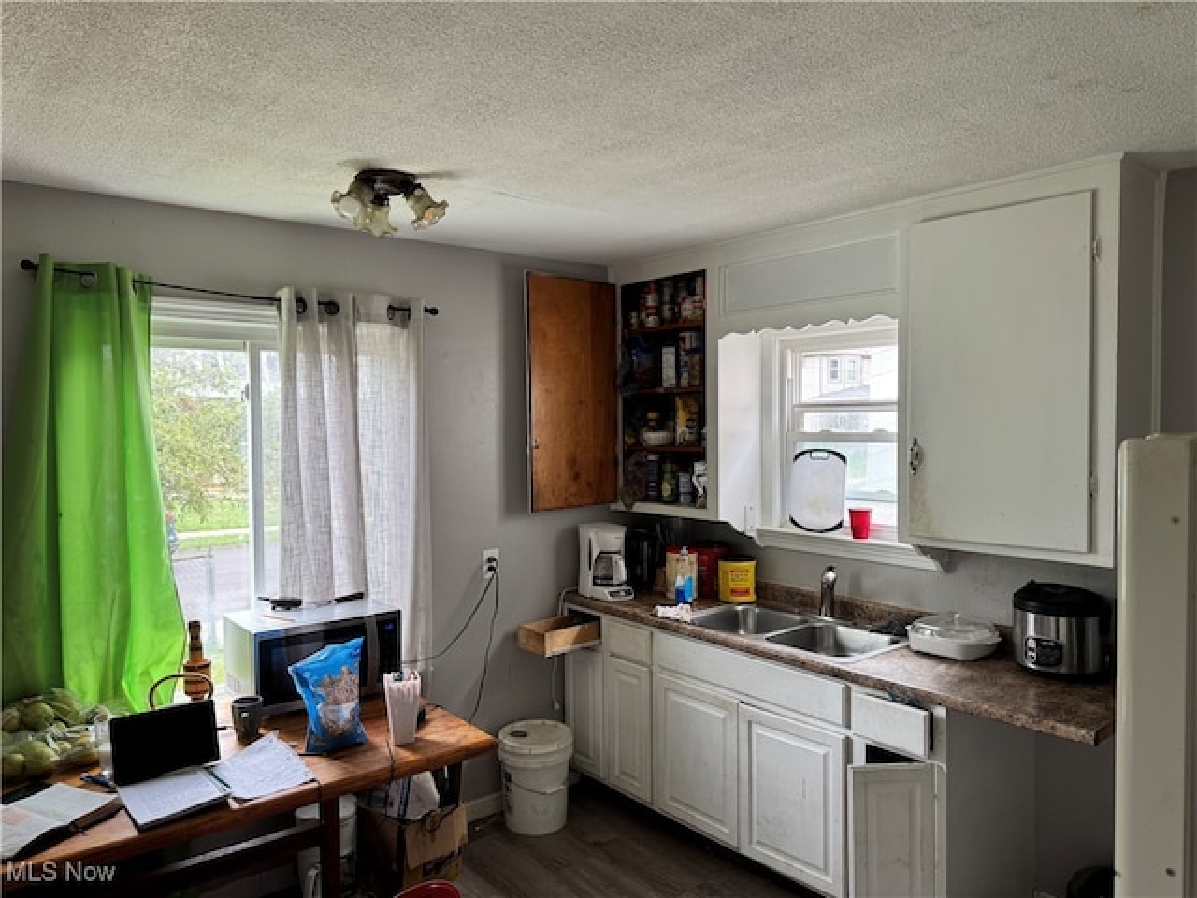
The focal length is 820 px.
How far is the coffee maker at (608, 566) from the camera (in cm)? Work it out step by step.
Endpoints: (605, 522), (605, 600)
Physical size: about 34.1 cm
Apparent size = 600 - 522 = 78 px
Distance = focal length * physical size / apparent size = 820 * 34.1 / 78 = 358.5 cm
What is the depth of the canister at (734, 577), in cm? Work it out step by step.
Endpoints: (736, 557), (736, 604)
Physical size: about 19.7 cm
Apparent size = 604 - 557 = 47 px
Distance = focal length * physical size / apparent size = 820 * 19.7 / 47 = 343.7 cm
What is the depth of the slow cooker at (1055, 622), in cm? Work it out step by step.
Endpoints: (1012, 628), (1110, 628)
Physical size: about 28.3 cm
Apparent size = 1110 - 1012 = 98 px
Distance = focal length * physical size / apparent size = 820 * 28.3 / 98 = 236.8 cm
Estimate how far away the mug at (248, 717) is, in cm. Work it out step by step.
Endpoints: (246, 695), (246, 744)
Physical size: about 14.4 cm
Apparent size = 744 - 695 = 49 px
Distance = focal length * physical size / apparent size = 820 * 14.4 / 49 = 241.0 cm
